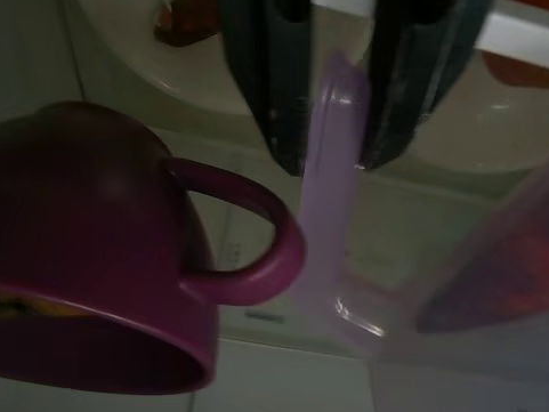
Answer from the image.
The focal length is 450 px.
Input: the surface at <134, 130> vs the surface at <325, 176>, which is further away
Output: The surface at <134, 130>
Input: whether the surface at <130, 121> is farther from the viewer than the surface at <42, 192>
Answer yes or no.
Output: Yes
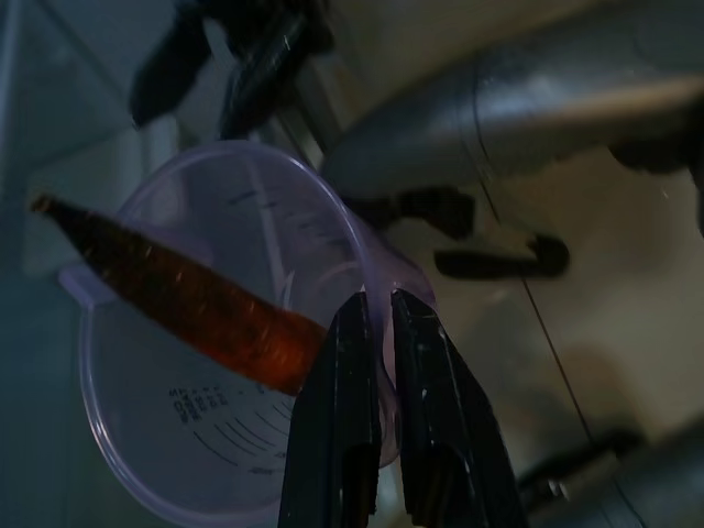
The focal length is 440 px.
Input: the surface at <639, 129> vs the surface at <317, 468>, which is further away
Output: The surface at <639, 129>
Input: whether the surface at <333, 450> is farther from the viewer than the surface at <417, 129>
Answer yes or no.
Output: No
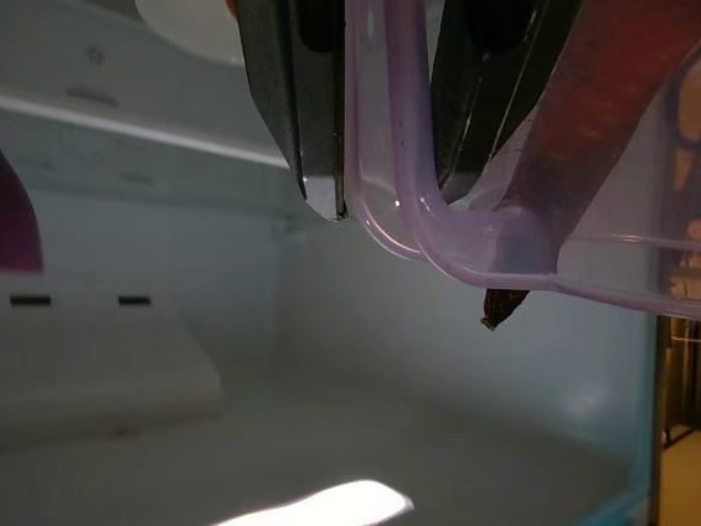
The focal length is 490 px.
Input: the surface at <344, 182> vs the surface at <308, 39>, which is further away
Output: The surface at <344, 182>
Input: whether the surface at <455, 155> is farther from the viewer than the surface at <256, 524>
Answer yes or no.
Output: No
